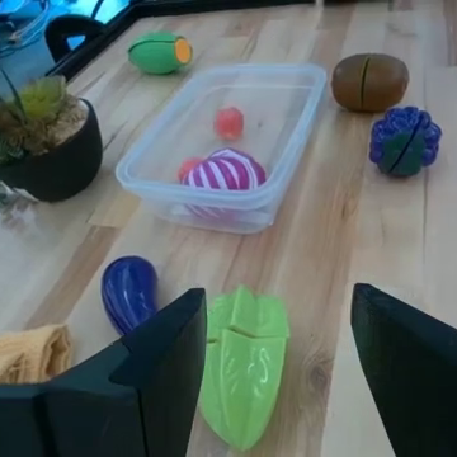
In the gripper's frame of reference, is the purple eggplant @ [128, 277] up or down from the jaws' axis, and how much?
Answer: 5.5 cm down
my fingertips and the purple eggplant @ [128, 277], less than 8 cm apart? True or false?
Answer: false
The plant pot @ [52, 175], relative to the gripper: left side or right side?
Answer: left
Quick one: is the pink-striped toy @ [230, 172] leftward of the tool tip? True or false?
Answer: true
